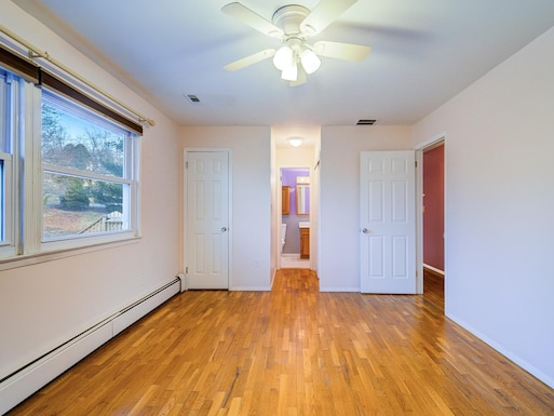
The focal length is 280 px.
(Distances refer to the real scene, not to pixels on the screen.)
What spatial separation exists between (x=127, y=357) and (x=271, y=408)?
135cm

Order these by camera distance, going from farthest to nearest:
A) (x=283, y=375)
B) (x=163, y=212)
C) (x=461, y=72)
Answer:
1. (x=163, y=212)
2. (x=461, y=72)
3. (x=283, y=375)

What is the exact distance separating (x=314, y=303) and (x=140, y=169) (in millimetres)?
2665

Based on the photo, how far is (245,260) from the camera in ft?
13.9

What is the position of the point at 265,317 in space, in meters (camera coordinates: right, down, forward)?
(-0.12, 1.23, 3.13)

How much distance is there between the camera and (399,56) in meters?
2.20

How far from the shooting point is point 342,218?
13.5ft

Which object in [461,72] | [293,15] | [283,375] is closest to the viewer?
[293,15]

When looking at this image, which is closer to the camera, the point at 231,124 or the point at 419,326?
the point at 419,326

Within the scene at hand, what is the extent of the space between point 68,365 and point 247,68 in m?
2.74

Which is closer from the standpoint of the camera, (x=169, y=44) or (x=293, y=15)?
(x=293, y=15)

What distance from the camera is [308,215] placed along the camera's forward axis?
7.44 metres

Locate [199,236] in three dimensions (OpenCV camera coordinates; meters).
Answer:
(-1.16, 0.43, 4.29)

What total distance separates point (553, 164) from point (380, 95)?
1.69 meters

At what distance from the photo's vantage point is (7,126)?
1834 millimetres

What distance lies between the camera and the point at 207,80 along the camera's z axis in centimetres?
273

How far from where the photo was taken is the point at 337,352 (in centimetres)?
231

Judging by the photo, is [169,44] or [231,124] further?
[231,124]

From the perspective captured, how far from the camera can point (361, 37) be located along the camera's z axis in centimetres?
198

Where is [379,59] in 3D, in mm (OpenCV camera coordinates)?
(869, -1240, 2253)

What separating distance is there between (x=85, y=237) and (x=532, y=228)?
3.59m

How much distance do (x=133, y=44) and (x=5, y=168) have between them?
3.98ft

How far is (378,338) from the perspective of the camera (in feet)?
8.38
